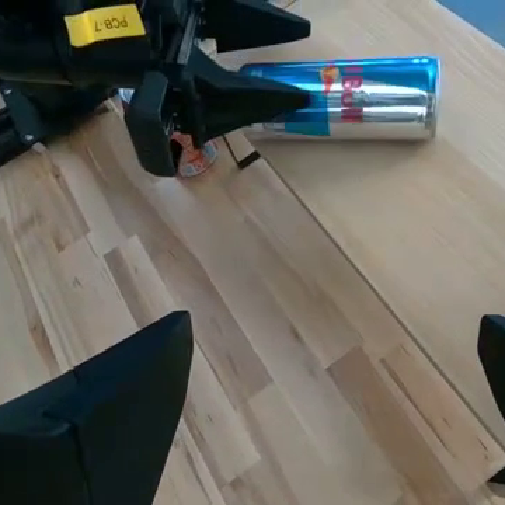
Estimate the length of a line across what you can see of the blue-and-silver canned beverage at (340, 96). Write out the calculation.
True span ≈ 4.9 cm
Endpoints: (340, 61), (340, 138)
Apparent span = 138 - 61 = 77 px
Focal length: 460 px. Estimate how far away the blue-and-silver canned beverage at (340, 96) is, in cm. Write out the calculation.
Depth = focal length · true span / apparent span = 460 · 4.9 / 77 = 29.3 cm
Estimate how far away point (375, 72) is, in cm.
28.7
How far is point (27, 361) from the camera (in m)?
0.468
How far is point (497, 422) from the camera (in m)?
0.235
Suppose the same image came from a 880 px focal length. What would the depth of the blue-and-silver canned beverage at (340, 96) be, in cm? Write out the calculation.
Depth = focal length · true span / apparent span = 880 · 4.9 / 77 = 56.0 cm
